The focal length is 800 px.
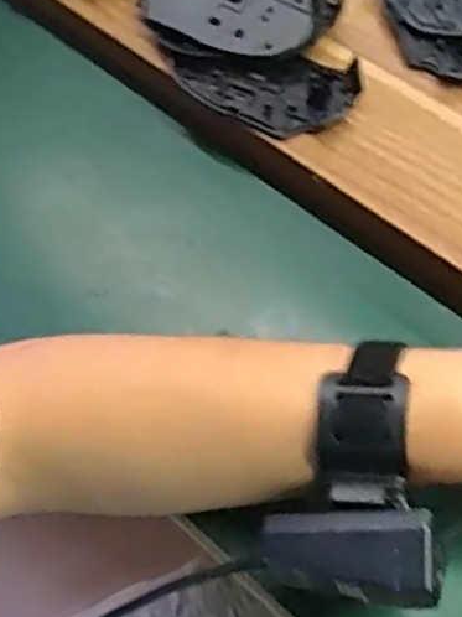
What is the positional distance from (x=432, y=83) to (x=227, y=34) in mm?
129

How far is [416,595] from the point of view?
0.293 meters

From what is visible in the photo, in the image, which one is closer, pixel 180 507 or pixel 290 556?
pixel 290 556

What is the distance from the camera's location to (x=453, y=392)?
0.307 m

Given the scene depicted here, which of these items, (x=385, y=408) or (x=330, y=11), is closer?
(x=385, y=408)

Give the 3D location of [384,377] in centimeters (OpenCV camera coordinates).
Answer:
(6.1, 2.7, 31.2)

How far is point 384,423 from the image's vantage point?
0.993 feet

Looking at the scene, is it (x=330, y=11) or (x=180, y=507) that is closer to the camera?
(x=180, y=507)

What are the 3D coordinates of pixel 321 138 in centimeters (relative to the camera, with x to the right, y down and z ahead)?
(5.3, -9.8, 45.5)

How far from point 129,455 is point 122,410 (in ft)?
0.060

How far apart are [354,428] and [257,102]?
23.5cm

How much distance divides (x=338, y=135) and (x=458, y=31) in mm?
109

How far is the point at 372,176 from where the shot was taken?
438 mm

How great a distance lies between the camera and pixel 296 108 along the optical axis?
46.2 centimetres

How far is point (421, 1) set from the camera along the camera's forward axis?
0.494 m

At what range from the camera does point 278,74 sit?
0.472m

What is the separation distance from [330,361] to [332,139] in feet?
0.576

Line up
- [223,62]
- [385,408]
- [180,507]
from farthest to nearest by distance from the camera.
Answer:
1. [223,62]
2. [180,507]
3. [385,408]

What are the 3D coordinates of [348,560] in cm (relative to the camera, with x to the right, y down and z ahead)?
(4.5, 9.6, 30.3)

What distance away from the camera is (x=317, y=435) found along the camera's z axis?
31.1 cm

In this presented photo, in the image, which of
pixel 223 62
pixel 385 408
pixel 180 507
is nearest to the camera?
pixel 385 408

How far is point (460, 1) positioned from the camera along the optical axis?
496 mm
